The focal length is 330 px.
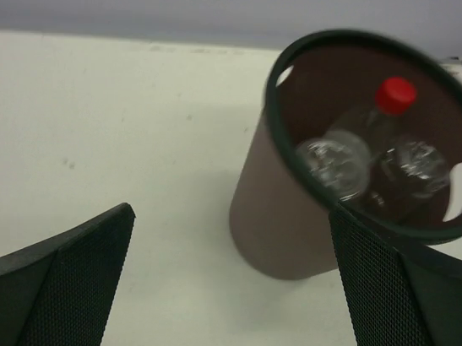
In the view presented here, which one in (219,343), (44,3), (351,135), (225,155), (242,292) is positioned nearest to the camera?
(351,135)

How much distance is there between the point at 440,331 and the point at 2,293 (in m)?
0.097

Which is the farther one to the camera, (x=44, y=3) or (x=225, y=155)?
(x=44, y=3)

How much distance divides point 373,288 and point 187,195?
37.3 cm

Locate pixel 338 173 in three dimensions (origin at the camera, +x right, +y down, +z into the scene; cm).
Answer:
(8.1, 0.0, 24.5)

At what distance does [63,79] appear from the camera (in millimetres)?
500

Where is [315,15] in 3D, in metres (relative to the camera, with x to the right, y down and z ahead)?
(0.157, -0.289, 0.596)

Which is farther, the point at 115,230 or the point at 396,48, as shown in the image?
the point at 396,48

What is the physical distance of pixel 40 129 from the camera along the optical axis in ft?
1.496

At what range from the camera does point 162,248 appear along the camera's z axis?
41.1 centimetres

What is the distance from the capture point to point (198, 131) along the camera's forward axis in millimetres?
501

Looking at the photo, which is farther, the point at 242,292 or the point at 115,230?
the point at 242,292

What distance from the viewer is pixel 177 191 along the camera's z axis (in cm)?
45.0

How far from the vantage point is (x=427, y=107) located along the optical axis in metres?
0.299

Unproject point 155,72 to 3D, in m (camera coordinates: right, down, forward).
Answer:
(-0.121, -0.162, 0.538)

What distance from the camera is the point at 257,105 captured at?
547 millimetres

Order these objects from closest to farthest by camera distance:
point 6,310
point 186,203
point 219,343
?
1. point 6,310
2. point 219,343
3. point 186,203

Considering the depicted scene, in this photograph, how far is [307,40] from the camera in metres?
0.268

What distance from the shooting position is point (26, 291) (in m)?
0.090

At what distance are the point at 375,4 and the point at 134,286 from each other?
2.011ft

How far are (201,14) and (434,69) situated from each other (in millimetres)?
408

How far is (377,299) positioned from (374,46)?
0.274 metres

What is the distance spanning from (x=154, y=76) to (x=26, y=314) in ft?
1.608
